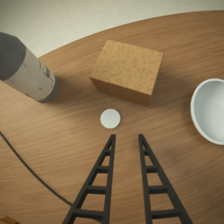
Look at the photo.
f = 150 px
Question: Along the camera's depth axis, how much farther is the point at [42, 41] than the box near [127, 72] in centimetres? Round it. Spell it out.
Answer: one hundred seven centimetres

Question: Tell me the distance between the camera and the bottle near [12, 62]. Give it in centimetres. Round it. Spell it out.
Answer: twelve centimetres

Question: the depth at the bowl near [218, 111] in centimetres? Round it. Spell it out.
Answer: seventeen centimetres

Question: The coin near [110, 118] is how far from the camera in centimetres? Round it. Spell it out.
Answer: nineteen centimetres

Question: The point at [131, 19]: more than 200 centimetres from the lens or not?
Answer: no

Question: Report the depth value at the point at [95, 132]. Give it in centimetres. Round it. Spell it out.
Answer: nineteen centimetres

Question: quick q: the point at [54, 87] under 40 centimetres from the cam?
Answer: yes

